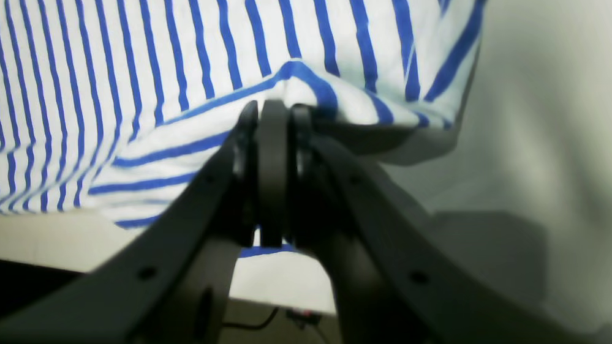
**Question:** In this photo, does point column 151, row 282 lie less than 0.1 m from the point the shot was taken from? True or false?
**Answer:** True.

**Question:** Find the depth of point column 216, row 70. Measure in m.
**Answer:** ~0.192 m.

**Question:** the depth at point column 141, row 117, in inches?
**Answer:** ~8.4 in.

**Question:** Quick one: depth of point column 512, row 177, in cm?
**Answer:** ~16.3 cm.

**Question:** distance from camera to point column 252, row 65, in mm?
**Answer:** ~184 mm.

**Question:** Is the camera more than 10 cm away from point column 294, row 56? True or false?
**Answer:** True.

